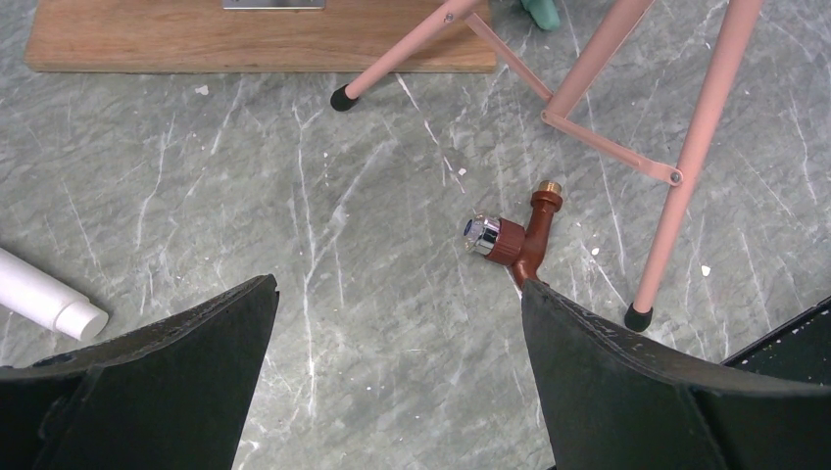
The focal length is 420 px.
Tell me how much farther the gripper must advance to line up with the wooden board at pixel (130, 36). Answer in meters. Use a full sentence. Along the tool axis, the wooden board at pixel (130, 36) sits beyond the tool tip by 0.316 meters.
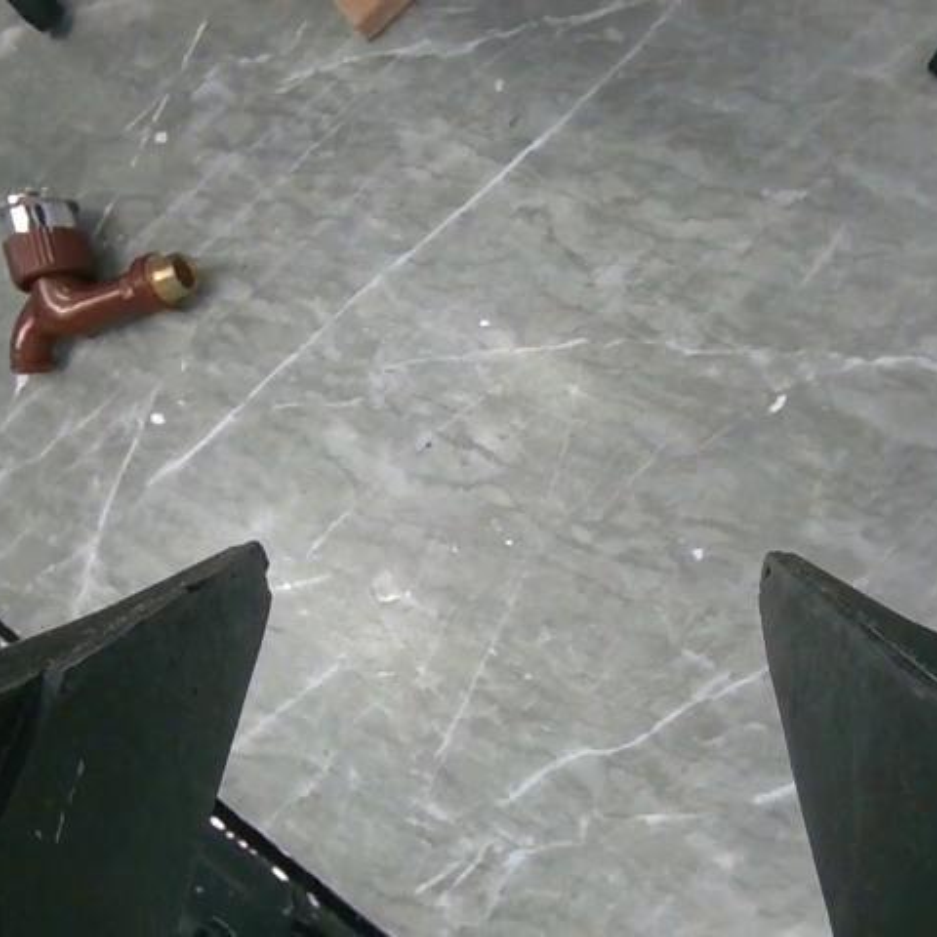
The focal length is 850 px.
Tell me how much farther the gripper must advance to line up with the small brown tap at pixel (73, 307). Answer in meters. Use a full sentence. Along the tool axis, the small brown tap at pixel (73, 307) sits beyond the tool tip by 0.234 meters.
